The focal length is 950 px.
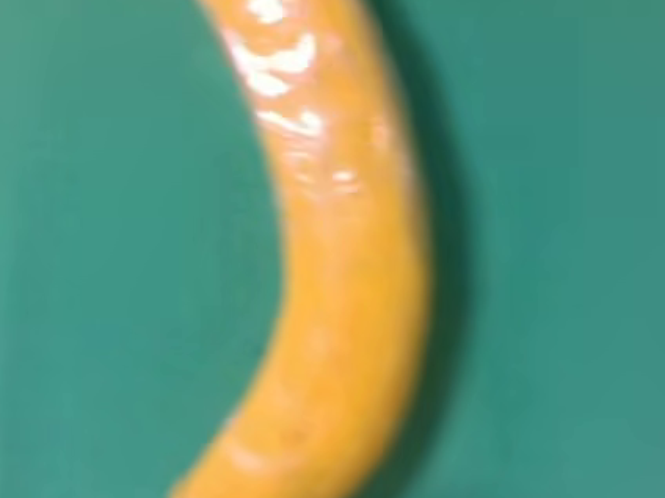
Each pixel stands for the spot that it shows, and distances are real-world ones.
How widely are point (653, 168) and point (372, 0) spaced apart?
8.2 cm

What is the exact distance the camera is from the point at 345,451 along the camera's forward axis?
211 millimetres

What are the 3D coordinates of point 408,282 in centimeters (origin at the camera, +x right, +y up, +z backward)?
(1.7, -0.8, -21.3)

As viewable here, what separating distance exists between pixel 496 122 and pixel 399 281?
58 mm

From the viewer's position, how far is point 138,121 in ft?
0.82

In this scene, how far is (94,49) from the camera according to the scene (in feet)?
0.82

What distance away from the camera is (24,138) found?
0.25 m

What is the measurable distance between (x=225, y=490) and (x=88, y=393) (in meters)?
0.06

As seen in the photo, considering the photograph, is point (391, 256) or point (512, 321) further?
point (512, 321)

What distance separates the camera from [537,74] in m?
0.24

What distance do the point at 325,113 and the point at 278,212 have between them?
0.146 feet

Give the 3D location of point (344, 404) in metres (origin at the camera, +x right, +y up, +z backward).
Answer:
(0.003, -0.034, -0.209)

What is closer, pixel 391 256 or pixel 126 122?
pixel 391 256

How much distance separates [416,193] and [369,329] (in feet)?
0.11

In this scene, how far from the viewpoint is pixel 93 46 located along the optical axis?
249 millimetres

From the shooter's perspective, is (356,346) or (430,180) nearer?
(356,346)

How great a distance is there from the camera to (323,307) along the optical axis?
0.21m

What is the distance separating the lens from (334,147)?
0.692 feet

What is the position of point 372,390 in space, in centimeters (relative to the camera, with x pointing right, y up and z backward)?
(0.9, -3.1, -21.1)

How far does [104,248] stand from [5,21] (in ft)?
0.21

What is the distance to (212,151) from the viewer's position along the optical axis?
24.9 centimetres
